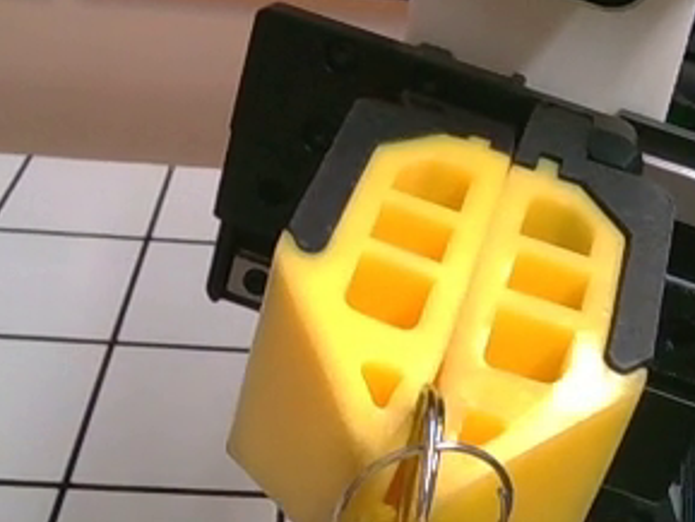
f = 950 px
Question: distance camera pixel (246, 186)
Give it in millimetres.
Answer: approx. 179 mm

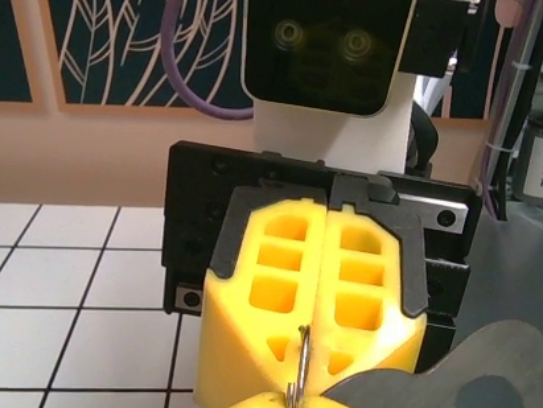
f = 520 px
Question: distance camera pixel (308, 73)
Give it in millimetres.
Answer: approx. 141 mm

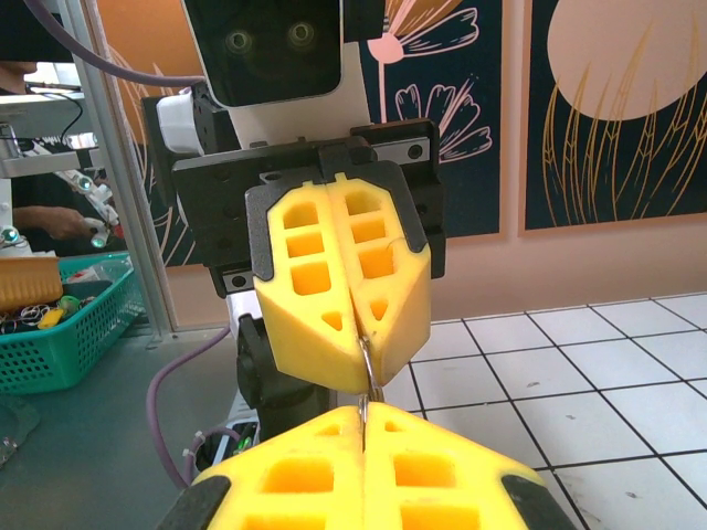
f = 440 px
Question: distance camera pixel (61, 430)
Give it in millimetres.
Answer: approx. 520 mm

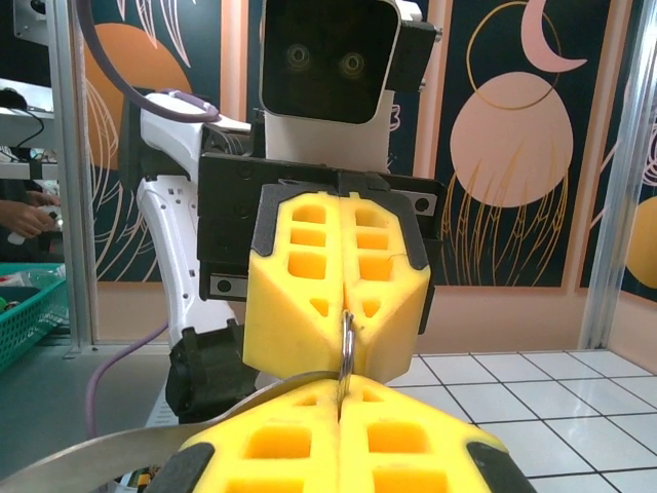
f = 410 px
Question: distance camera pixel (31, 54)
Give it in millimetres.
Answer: approx. 704 mm

